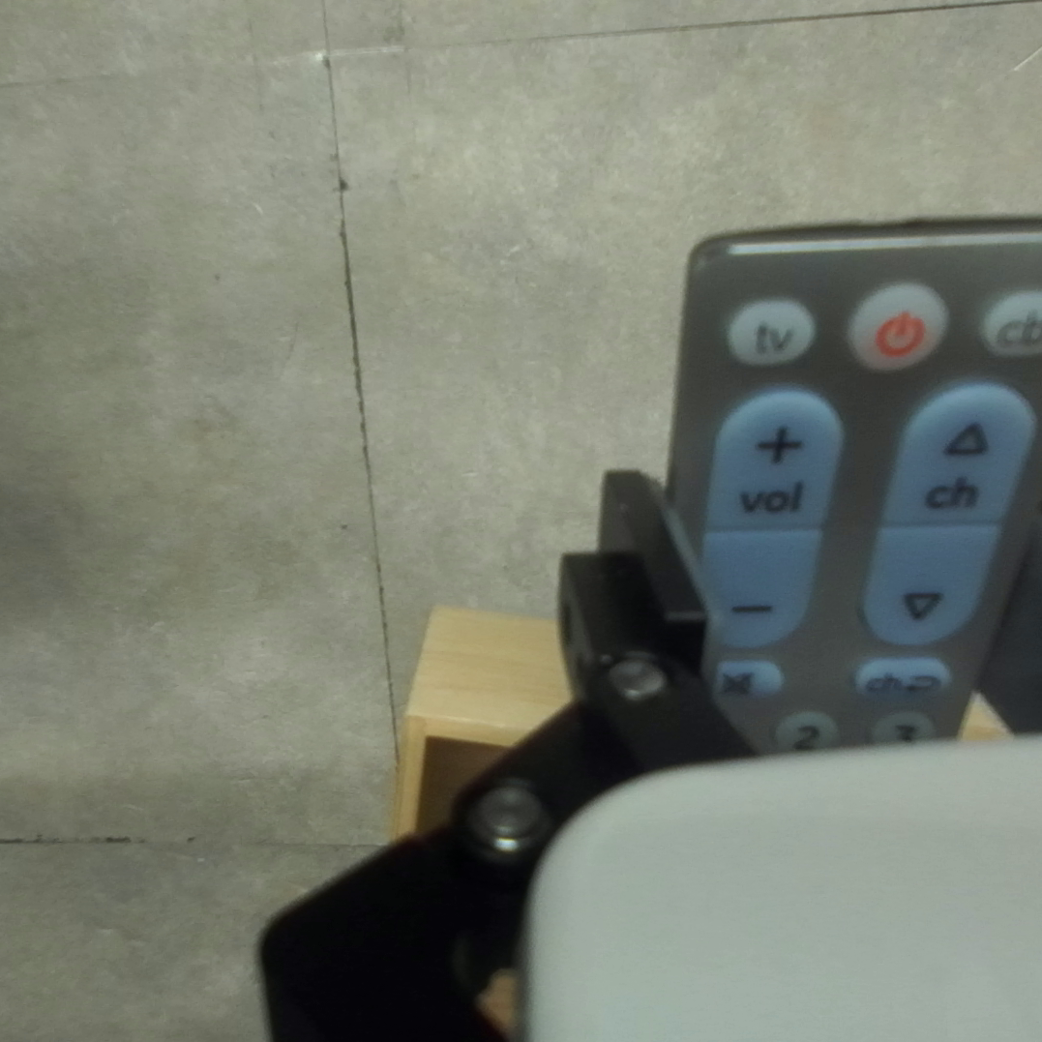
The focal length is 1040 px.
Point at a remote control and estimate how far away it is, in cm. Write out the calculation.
Pixel: (884, 340)
Edges: (670, 462), (1040, 496)
Size in pixels = √((1040 - 670)² + (496 - 462)²) = 372 px
Physical size ≈ 4.7 cm
Distance = focal length × physical size / size in pixels = 1040 × 4.7 / 372 = 13.1 cm
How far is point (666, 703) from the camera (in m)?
0.11
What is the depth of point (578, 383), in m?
0.37
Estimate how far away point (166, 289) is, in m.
0.37
